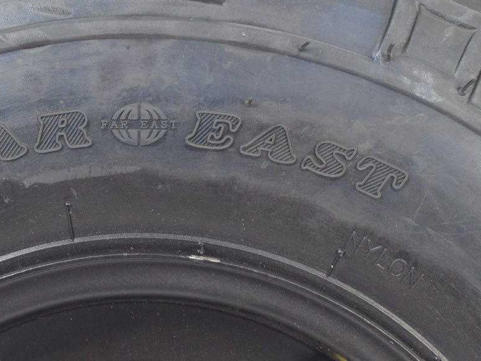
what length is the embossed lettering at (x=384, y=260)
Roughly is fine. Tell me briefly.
Looks like 3 centimetres.
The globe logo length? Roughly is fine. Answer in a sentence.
It comes to about 3 centimetres.
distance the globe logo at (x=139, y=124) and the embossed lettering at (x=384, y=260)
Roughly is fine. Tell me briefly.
Best guess: 11 centimetres.
